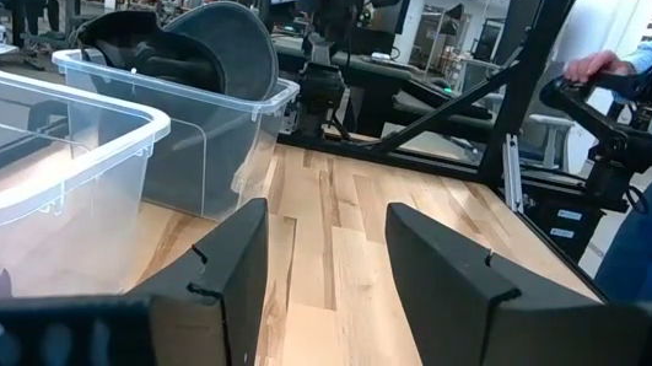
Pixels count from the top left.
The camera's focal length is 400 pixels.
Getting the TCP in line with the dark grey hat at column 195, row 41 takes 0.126 m left and 0.017 m up.
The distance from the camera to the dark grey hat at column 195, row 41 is 0.448 m.
